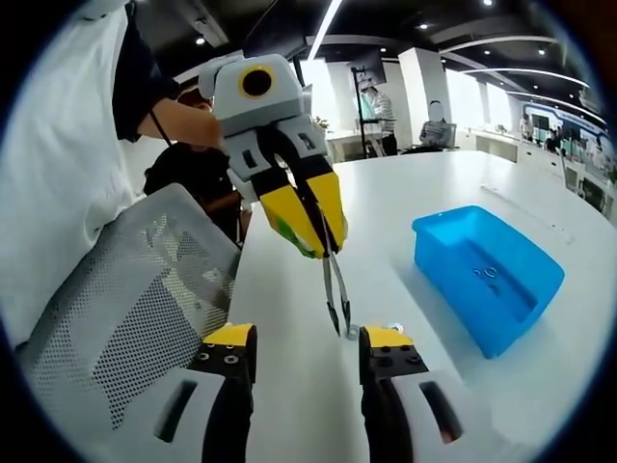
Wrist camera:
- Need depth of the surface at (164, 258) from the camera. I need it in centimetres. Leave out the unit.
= 20.7
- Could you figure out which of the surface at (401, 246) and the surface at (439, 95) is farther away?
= surface at (439, 95)
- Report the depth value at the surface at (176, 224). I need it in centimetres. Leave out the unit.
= 24.3
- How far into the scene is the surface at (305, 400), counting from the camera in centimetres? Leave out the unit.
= 11.6
